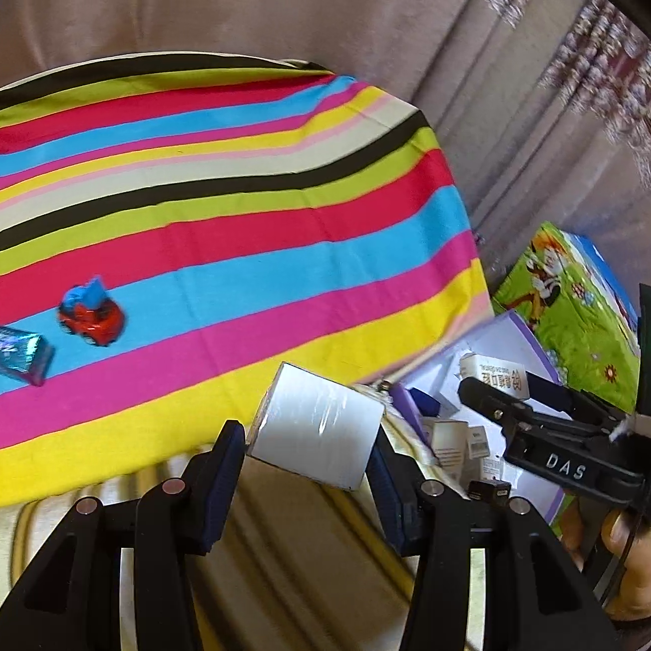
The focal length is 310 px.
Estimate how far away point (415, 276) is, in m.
0.330
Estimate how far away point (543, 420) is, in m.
0.106
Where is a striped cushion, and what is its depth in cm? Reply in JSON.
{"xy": [282, 526], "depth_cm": 11.8}
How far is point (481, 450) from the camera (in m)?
0.289
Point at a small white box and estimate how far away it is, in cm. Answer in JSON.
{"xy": [315, 424], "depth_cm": 9.7}
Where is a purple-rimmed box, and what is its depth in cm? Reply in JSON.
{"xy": [517, 330], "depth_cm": 38.4}
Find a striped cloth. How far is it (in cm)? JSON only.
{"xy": [207, 226], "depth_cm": 29.0}
